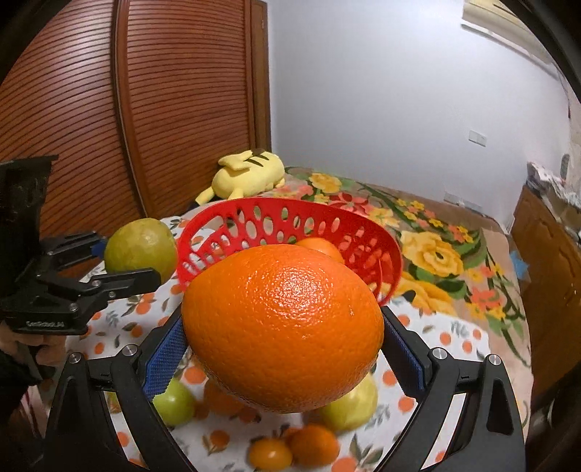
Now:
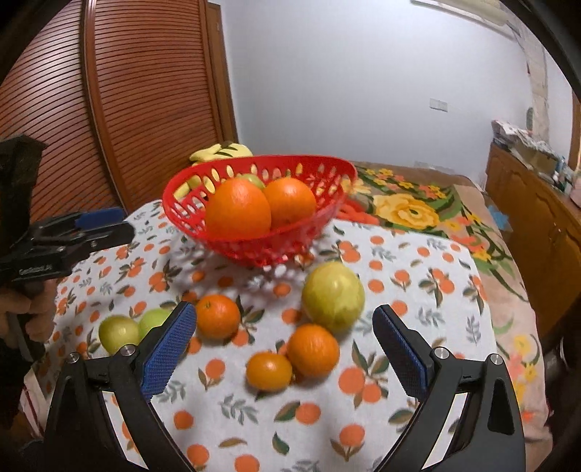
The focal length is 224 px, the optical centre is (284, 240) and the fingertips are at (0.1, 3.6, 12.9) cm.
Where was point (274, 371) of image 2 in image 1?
[275, 460]
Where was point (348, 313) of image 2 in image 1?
[357, 424]
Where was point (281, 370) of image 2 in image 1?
[282, 460]
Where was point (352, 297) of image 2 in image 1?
[365, 410]
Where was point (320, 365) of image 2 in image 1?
[319, 458]
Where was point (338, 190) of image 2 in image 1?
[376, 267]
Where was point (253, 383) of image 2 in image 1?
[254, 463]
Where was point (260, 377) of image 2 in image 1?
[262, 463]
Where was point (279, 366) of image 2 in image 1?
[281, 457]
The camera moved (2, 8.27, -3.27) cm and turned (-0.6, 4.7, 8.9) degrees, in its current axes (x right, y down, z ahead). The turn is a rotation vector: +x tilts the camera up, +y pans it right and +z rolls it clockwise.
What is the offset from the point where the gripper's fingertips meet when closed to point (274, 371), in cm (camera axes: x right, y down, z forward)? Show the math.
In image 1: (275, 460)
Lens distortion: too large to triangulate
Estimated depth ≈ 15.4 cm
Right of the camera ≈ -0.8 cm
Down from the camera ≈ 10.2 cm
Offset = (right, down, depth) − fingertips = (-0.8, 10.2, 15.4) − (0.1, 3.6, 12.9) = (-0.9, 6.6, 2.5) cm
Would closing now pinch that exact spot? no
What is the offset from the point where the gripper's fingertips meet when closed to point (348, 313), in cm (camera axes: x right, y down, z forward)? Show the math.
In image 1: (357, 424)
Lens distortion: too large to triangulate
Estimated depth ≈ 17.4 cm
Right of the camera ≈ 5.3 cm
Down from the camera ≈ 6.1 cm
Offset = (right, down, depth) − fingertips = (5.3, 6.1, 17.4) − (0.1, 3.6, 12.9) = (5.2, 2.5, 4.5) cm
Would closing now pinch that exact spot? no
